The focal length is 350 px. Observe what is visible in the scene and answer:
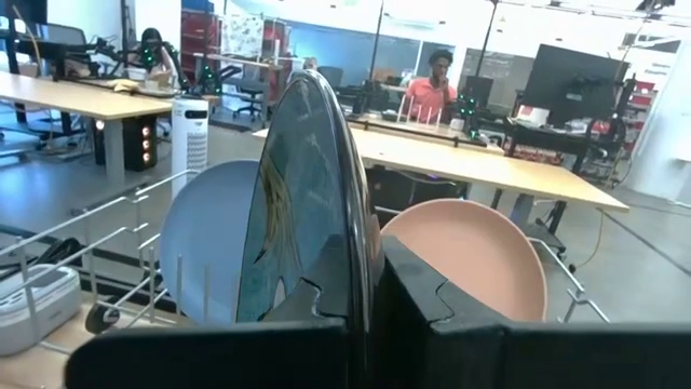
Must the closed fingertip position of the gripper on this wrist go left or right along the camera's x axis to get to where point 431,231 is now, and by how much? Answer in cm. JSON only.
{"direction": "right", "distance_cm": 8.9}

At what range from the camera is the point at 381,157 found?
1.76 metres

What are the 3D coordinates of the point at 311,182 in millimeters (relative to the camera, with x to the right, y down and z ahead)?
(-12, -4, 132)

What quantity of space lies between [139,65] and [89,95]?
88.1cm

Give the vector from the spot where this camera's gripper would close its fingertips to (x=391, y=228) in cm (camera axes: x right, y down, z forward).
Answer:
(4.3, 2.1, 28.5)

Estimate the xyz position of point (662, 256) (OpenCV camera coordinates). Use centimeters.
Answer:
(278.7, 55.7, 304.3)

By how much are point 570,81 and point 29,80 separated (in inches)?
165.46

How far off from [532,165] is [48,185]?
353.4cm

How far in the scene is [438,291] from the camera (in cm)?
7.0

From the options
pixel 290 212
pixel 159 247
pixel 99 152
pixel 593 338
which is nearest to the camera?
pixel 593 338

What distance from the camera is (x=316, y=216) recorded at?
130 mm

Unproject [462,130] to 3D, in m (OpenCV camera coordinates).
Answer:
(0.945, -0.497, 2.790)

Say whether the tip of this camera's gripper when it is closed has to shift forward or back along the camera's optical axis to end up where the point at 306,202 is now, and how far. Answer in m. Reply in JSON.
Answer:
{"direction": "forward", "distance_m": 0.029}

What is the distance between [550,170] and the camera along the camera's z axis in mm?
2075

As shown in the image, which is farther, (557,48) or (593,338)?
(557,48)

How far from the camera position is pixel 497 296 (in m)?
0.39

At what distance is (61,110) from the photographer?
7.332ft

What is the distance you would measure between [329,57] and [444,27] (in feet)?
5.18

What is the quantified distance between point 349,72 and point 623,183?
365.7 cm

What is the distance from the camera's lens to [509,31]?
3525 mm

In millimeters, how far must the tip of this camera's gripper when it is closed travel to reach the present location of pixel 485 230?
325

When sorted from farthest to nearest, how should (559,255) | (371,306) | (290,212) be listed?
(559,255)
(290,212)
(371,306)

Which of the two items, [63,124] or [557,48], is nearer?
[557,48]

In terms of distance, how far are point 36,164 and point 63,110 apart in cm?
127.2

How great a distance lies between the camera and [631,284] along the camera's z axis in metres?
2.50

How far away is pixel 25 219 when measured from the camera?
7.382 ft

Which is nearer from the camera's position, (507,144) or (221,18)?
(507,144)
